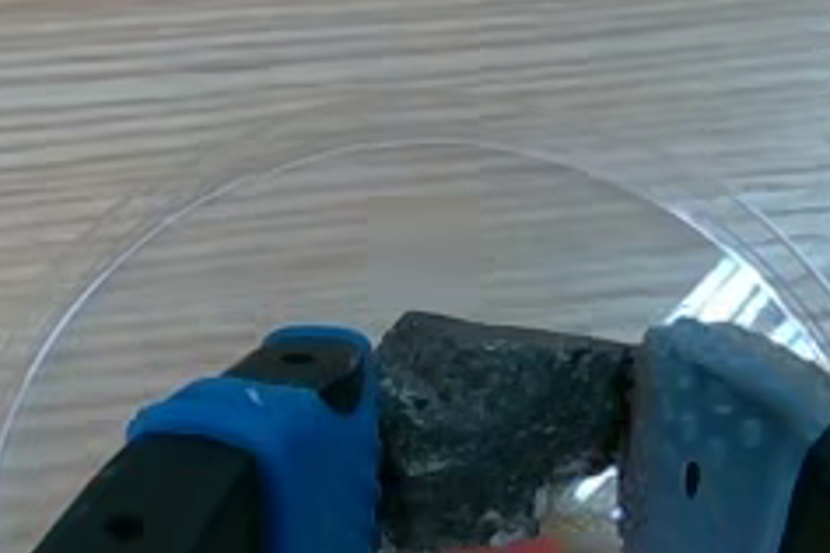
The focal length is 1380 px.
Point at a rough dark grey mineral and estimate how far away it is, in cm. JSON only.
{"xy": [495, 414], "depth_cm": 14.6}
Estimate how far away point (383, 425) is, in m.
0.15
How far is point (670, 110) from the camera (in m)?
0.16
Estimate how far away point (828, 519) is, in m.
0.11
